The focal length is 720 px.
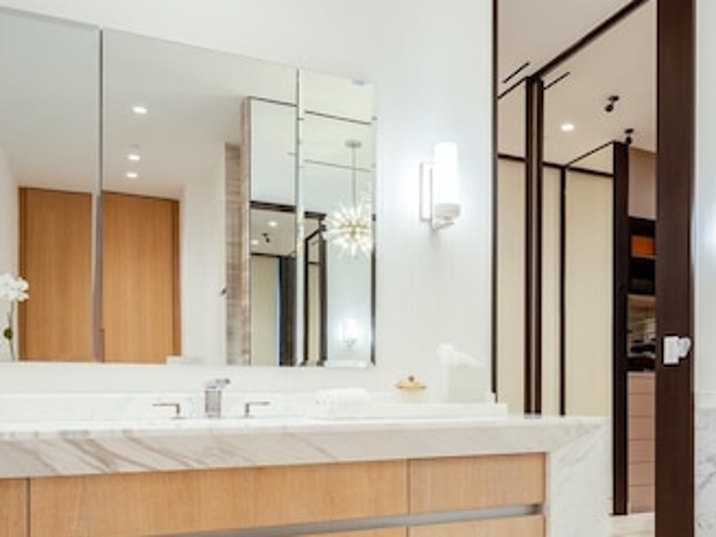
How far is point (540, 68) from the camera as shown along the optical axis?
4.49m

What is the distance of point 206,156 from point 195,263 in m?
0.35

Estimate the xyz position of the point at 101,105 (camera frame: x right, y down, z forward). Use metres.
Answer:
(-0.75, -0.47, 2.29)

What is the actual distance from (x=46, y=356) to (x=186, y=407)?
41cm

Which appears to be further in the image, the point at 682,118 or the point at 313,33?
the point at 682,118

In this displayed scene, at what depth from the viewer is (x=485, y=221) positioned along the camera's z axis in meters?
2.64

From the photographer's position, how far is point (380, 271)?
98.5 inches

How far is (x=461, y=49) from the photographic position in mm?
2728

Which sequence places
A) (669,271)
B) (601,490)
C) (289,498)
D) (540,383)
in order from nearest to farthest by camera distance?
(289,498)
(601,490)
(669,271)
(540,383)

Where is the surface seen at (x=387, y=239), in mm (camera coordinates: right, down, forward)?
(108, -96, 2527)

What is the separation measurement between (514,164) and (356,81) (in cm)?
316

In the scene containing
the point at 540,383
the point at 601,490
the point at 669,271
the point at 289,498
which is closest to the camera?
the point at 289,498

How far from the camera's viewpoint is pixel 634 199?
17.7 feet

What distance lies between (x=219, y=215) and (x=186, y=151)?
214 mm

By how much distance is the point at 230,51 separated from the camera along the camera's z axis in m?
2.44

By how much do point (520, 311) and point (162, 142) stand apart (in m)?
3.56

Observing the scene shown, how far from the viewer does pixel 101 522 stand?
1563 mm

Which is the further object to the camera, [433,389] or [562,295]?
[562,295]

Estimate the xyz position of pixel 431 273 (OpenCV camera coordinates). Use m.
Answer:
(0.26, 0.02, 2.55)

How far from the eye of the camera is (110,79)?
2.30 m

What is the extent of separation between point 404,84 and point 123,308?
123 centimetres

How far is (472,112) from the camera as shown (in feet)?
8.85

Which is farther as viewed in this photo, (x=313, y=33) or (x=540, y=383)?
(x=540, y=383)
